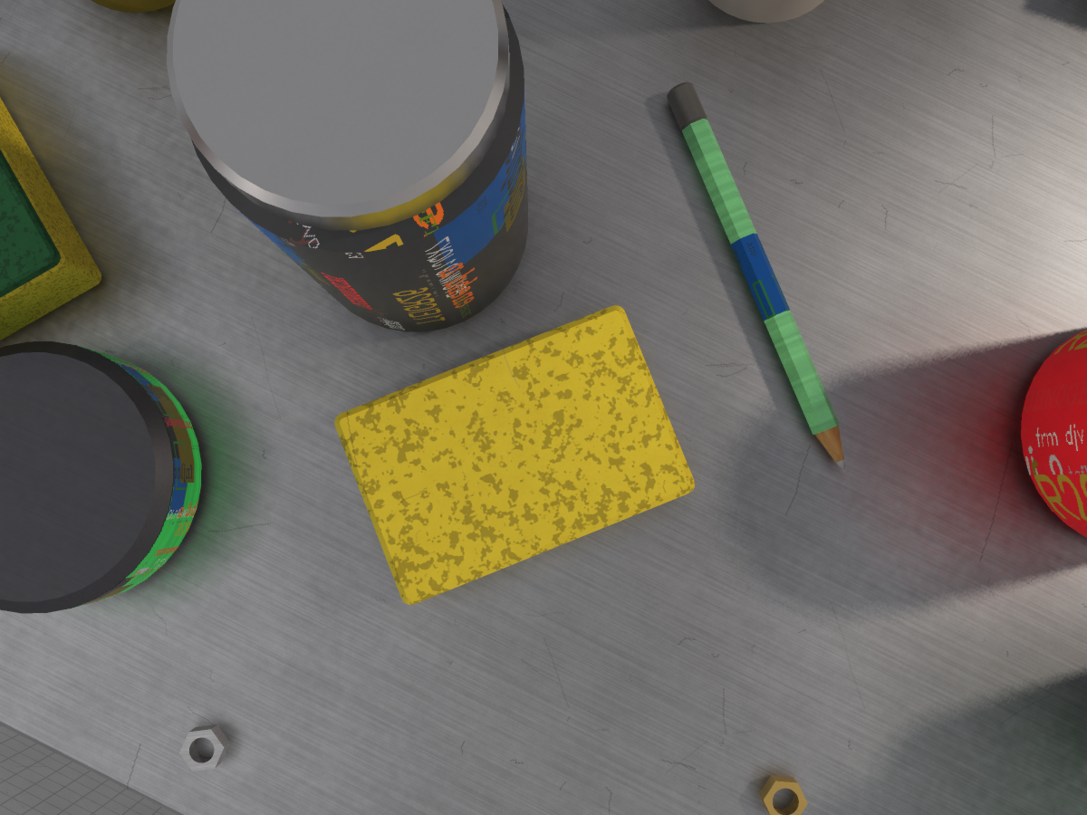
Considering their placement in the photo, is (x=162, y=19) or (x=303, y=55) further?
(x=162, y=19)

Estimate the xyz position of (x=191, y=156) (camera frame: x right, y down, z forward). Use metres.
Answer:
(-0.124, -0.089, 0.349)

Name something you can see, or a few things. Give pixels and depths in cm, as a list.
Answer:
- sponge (514, 454): 31.1 cm
- pencil (756, 268): 33.8 cm

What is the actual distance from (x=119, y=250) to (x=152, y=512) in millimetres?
100

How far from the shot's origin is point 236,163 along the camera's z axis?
0.202 metres

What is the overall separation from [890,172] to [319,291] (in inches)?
8.10

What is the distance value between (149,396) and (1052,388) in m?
0.290

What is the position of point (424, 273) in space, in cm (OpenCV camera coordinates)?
(-3.1, -3.4, 25.4)

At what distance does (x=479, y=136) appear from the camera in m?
0.204

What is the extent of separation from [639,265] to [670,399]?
4.8 cm

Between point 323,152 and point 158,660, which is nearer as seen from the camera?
point 323,152

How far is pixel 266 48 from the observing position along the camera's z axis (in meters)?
0.204

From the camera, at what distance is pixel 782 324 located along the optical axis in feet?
1.104

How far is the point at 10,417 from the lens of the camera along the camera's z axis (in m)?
0.306

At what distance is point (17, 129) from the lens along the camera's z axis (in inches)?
13.63

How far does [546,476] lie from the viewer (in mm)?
311

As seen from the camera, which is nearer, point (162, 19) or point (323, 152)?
point (323, 152)

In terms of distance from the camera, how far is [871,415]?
0.344m
